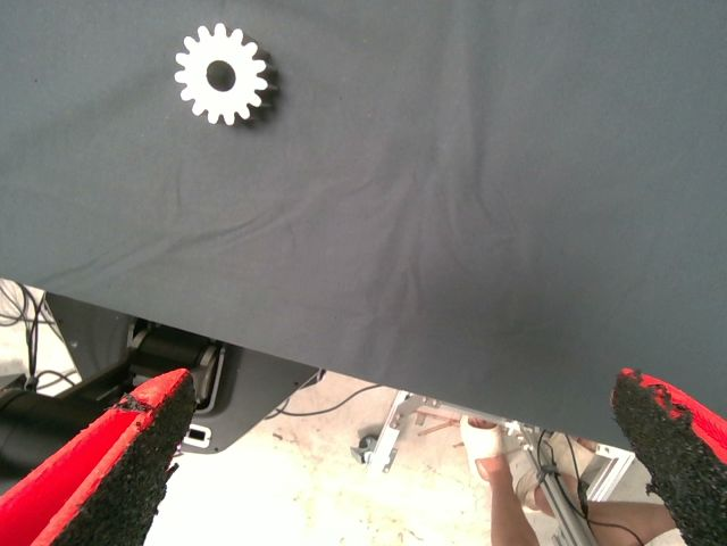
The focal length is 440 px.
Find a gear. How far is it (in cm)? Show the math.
Pixel: (220, 74)
Edges: (221, 23), (221, 115)
Apparent size = 115 − 23 = 92 px
Actual size ≈ 4.9 cm
Distance = focal length × actual size / apparent size = 440 × 4.9 / 92 = 23.4 cm
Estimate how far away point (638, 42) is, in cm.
26.7
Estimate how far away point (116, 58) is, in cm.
26.0
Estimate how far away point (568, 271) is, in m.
0.312
